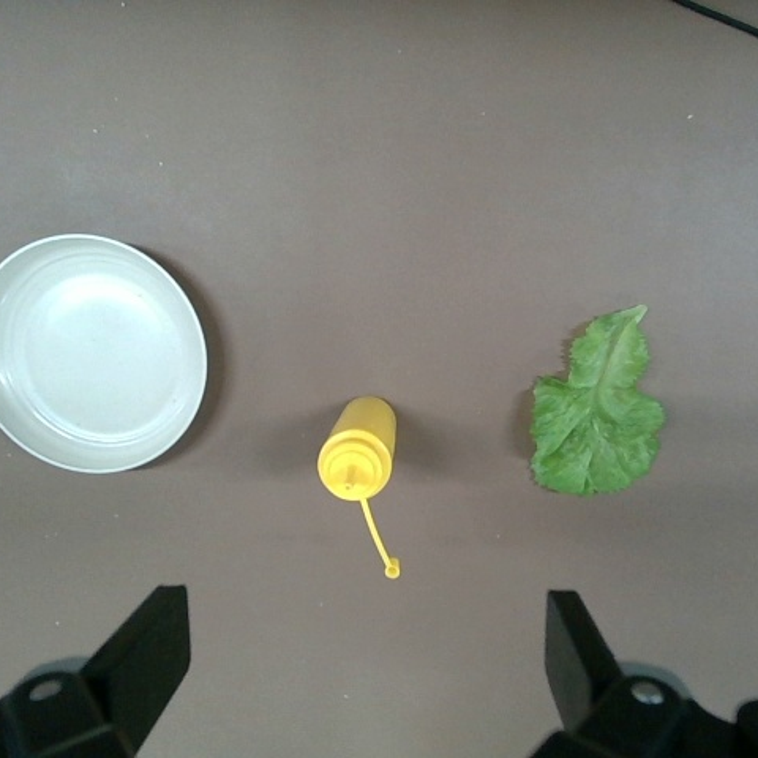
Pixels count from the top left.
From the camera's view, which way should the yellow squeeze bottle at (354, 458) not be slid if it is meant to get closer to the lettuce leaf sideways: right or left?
left

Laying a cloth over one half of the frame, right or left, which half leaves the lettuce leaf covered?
right

